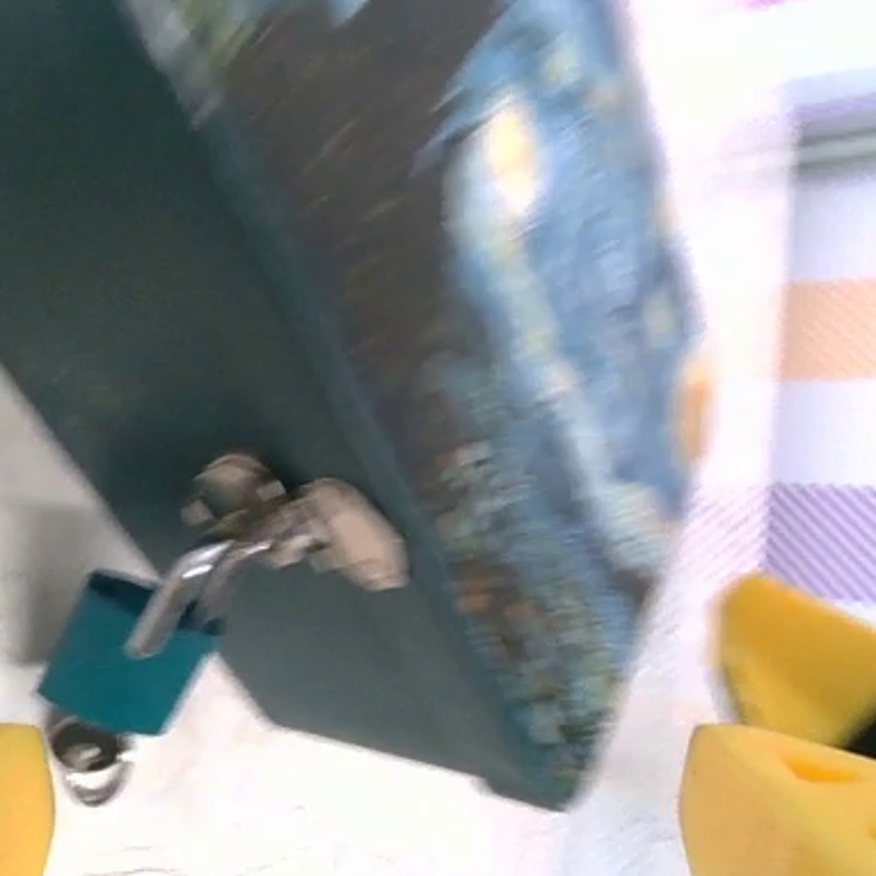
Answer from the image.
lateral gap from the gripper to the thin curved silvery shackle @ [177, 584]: 29mm left
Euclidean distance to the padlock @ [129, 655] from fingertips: 67mm
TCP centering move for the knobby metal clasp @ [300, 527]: 9mm left; 1mm up
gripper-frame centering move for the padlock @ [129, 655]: 39mm left; 25mm down
